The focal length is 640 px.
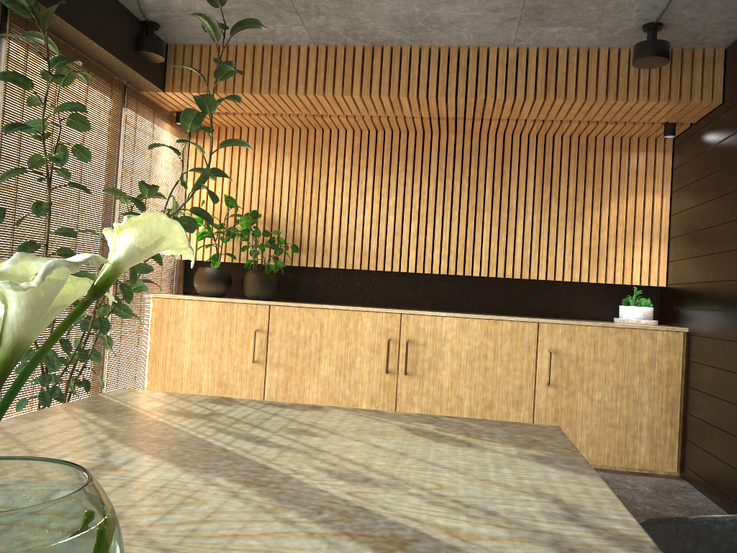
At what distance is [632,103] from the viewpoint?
5.15m

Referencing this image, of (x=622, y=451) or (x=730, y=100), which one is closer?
(x=730, y=100)

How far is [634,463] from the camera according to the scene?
217 inches

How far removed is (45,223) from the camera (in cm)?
450

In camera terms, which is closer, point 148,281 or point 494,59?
point 148,281

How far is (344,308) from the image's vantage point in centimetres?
587

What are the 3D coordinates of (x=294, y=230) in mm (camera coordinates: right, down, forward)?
(-786, -487, 6804)

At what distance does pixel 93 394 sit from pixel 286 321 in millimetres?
1737

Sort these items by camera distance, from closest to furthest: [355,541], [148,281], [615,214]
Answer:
[355,541]
[148,281]
[615,214]

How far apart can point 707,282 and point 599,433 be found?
155 cm

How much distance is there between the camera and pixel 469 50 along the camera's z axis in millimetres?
5383

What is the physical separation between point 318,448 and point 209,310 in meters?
4.39

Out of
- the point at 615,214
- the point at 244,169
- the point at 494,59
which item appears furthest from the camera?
the point at 244,169

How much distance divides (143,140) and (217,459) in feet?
15.6

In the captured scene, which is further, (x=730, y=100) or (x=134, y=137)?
(x=134, y=137)

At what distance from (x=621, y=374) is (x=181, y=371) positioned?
4009 mm

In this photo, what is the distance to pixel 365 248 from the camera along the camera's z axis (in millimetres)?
6493

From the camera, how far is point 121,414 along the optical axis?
220cm

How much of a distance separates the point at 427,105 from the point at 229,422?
13.6 feet

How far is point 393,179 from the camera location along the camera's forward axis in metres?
6.48

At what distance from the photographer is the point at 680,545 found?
1.68m

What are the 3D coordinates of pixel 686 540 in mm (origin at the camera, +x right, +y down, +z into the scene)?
(837, 695, 1681)

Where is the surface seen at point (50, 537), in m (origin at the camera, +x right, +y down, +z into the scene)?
(-0.30, 0.25, 0.61)
